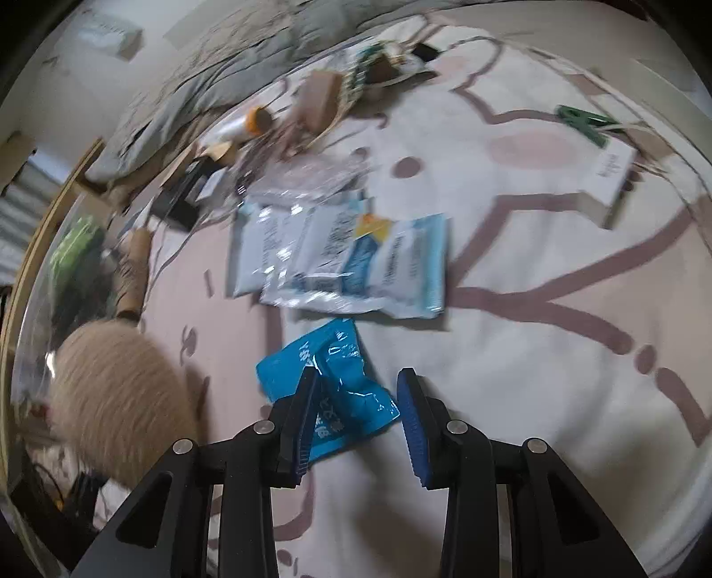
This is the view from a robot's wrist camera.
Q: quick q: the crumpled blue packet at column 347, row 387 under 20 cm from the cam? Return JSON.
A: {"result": true}
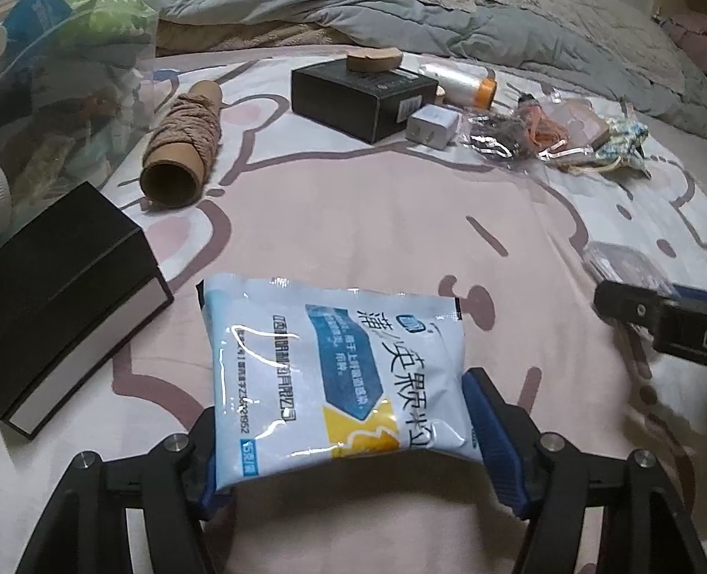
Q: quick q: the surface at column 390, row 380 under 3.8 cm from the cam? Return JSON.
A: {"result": false}
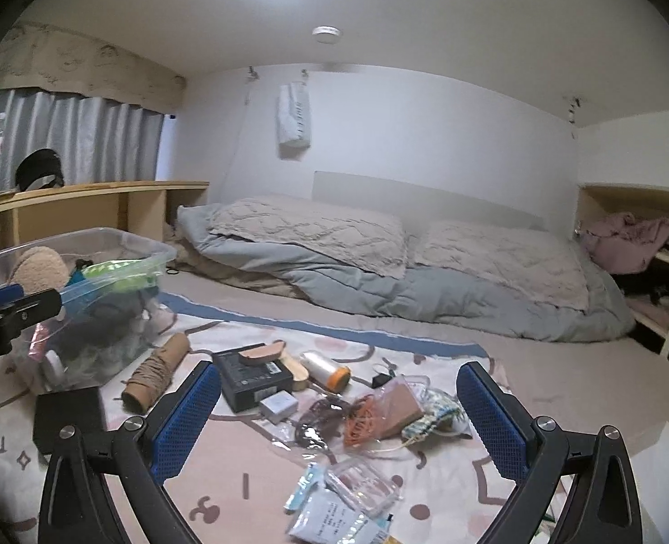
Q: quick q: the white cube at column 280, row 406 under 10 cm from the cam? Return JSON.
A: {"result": false}
